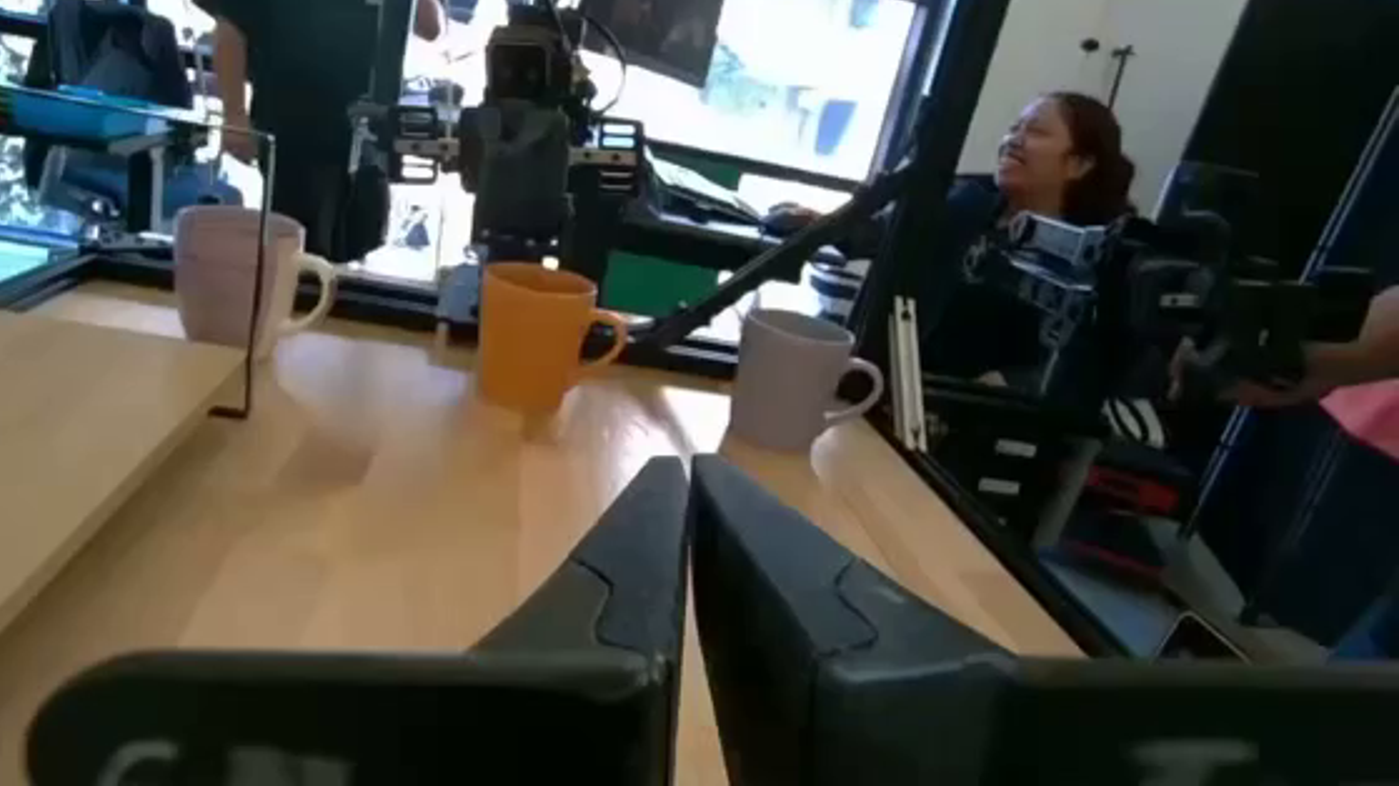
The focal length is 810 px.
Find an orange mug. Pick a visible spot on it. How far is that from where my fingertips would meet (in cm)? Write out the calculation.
Where the fingertips would meet: pixel (680, 486), depth ~ 11.0 cm
Orange mug: pixel (539, 301), depth ~ 59.7 cm
Ahead = object depth - fingertip depth = 59.7 - 11.0 = 48.7 cm
Right of the fingertips ~ -5.9 cm
Down from the fingertips ~ -5.1 cm
Total distance = sqrt(ahead**2 + right**2 + down**2) = sqrt(48.7**2 + (-5.9)**2 + (-5.1)**2) = 49.3 cm
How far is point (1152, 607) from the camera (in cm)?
239.4
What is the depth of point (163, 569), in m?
0.383
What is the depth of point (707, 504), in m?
0.093
